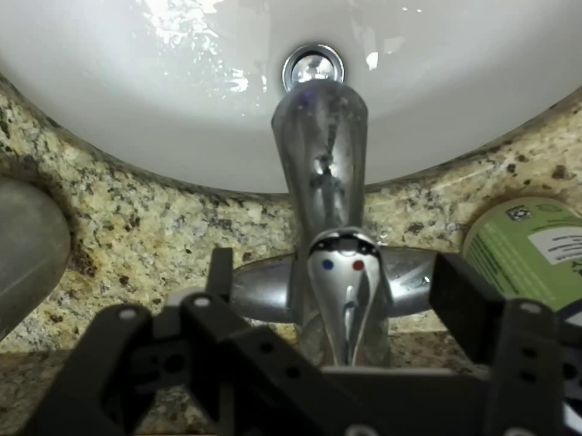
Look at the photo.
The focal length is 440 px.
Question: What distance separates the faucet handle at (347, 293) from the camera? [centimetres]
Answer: Roughly 17.9 centimetres from the viewpoint.

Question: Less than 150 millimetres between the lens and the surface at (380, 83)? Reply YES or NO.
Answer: NO

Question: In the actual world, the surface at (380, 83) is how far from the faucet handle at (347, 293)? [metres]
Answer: Around 0.141 metres.

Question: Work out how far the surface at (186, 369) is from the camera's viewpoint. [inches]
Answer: Estimated at 4.5 inches.

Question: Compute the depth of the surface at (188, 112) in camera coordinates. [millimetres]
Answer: It's about 277 millimetres away.

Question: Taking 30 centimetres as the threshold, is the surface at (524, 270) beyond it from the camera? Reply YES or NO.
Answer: NO

